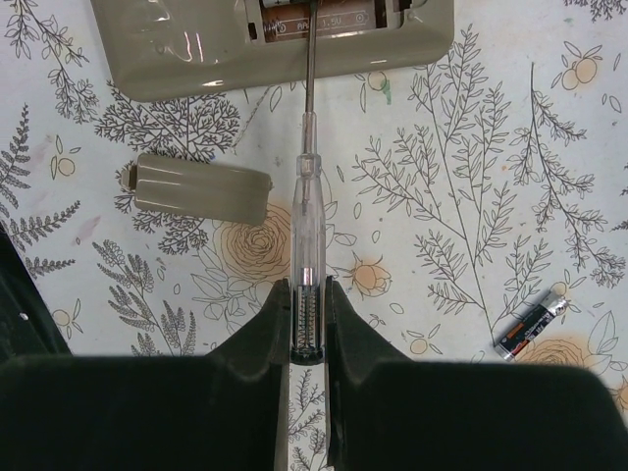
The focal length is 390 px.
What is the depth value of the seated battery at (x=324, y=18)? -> 0.140 m from the camera.
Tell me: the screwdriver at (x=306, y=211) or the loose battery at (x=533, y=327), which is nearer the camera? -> The screwdriver is in front.
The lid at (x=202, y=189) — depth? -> Its depth is about 0.165 m.
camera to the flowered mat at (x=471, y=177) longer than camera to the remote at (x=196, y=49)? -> yep
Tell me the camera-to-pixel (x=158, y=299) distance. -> That's 0.184 m.
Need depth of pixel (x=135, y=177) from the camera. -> It's about 0.168 m away.
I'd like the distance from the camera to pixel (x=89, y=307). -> Pixel (x=89, y=307) sits about 0.183 m away.
